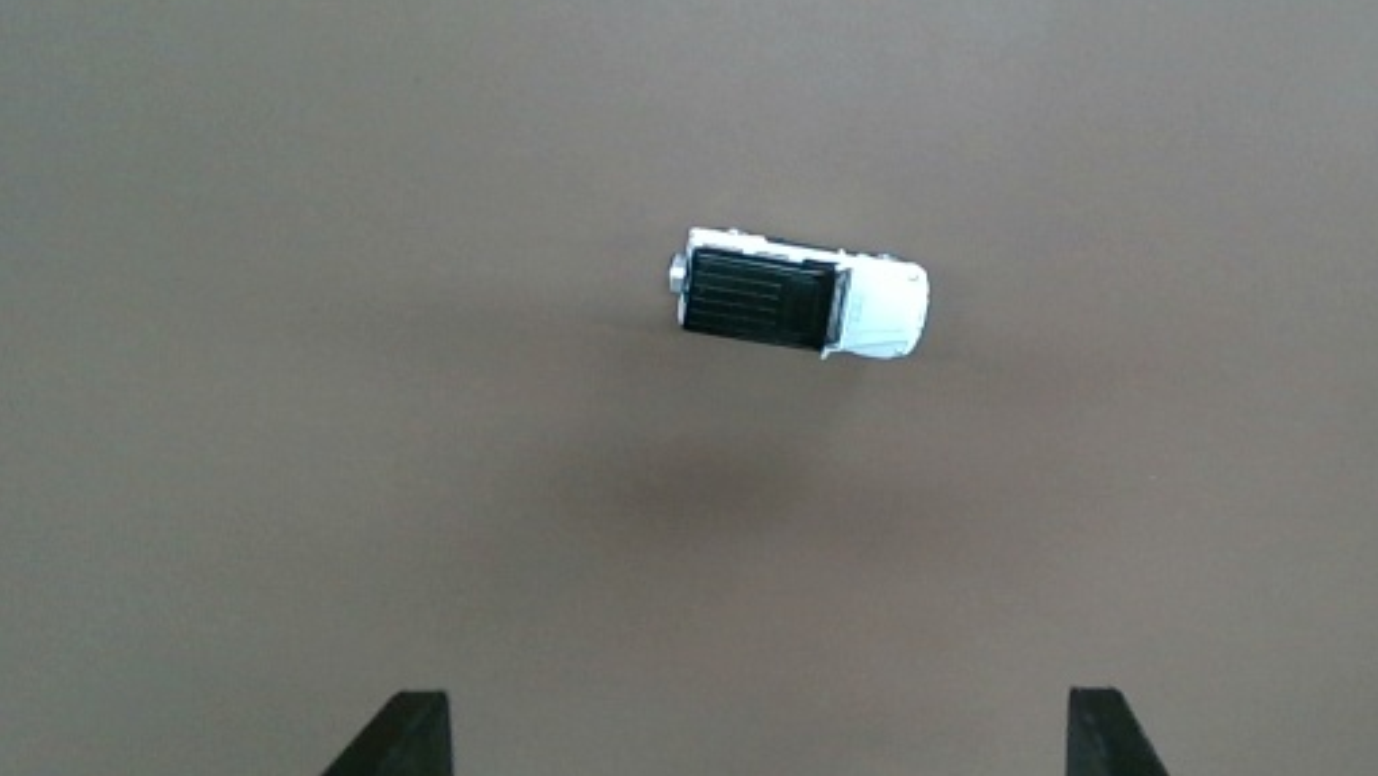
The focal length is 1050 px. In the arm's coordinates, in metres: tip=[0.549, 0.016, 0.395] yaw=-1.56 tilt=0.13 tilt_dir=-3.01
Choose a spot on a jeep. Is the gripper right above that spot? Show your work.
Jeep: at (806, 293)
Where the gripper would land: (793, 290)
Error right in the image ~ 0.006 m
Error up in the image ~ -0.001 m
Image right, in the arm's axes = (cos(yaw), sin(yaw)) = (cos(-1.56), sin(-1.56)) = (0.011, -1.000)
Image up, in the arm's axes = (-sin(yaw), cos(yaw)) = (1.000, 0.011)
Move = error right * image right + error up * image up = 0.006 * (0.011, -1.000) + (-0.001) * (1.000, 0.011) = (-0.001, -0.006) m
Target = tip + move = (0.549, 0.016) + (-0.001, -0.006) = (0.548, 0.010) m
Distance to move = sqrt((-0.001)**2 + (-0.006)**2) = 0.006 m
Lined up (within 0.02 m)? 0.006 < 0.02, so yes
